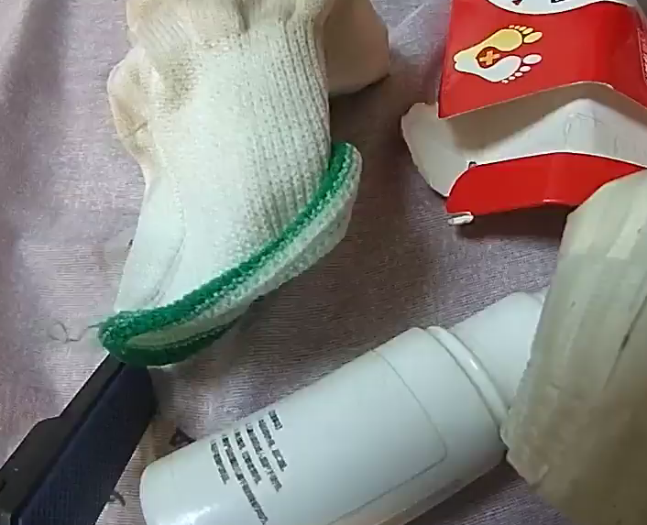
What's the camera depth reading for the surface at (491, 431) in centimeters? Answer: Around 8.5cm
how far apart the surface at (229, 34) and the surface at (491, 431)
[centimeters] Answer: Around 8.8cm
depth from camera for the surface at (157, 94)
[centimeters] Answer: Around 11.1cm
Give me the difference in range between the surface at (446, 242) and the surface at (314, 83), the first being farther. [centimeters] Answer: Around 2.7cm
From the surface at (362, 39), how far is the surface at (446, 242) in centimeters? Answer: Around 5.1cm
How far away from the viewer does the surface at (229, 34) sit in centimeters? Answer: Around 10.4cm
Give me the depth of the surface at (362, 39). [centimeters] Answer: Around 12.2cm
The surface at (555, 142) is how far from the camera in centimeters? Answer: Around 11.2cm
